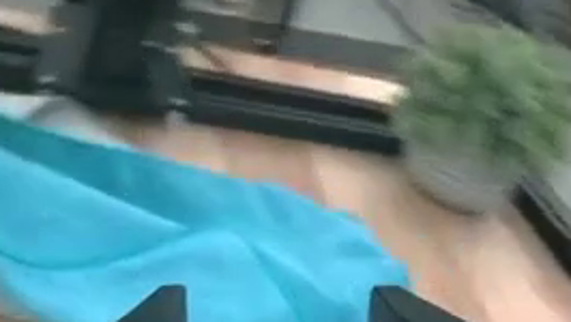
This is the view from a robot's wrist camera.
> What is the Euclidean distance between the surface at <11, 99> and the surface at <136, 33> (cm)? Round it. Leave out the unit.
11
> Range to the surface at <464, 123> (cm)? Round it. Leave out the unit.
55
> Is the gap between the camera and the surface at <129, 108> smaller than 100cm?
yes
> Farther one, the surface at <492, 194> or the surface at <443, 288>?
surface at <492, 194>
